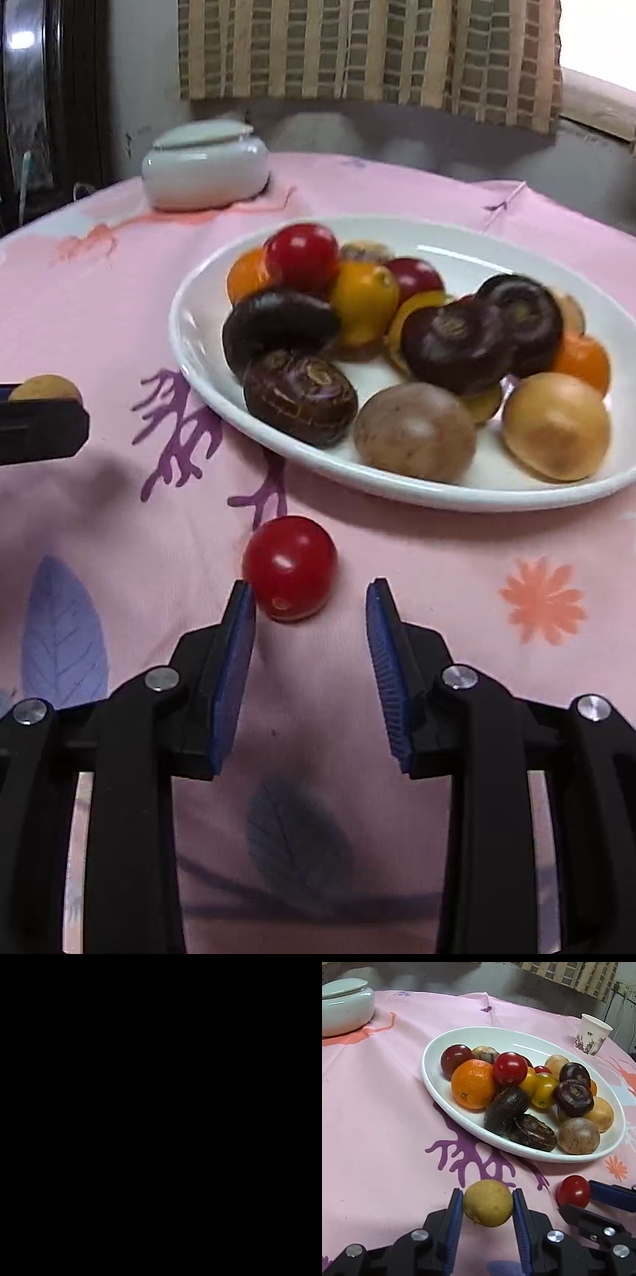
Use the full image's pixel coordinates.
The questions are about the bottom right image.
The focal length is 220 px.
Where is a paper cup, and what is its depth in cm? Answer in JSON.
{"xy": [594, 1035], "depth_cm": 36.4}
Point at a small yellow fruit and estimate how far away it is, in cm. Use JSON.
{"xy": [488, 1203], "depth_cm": 10.7}
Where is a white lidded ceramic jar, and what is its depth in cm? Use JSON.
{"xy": [340, 1007], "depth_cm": 24.2}
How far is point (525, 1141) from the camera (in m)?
0.171
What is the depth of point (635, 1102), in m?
0.321
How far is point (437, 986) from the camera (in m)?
0.790
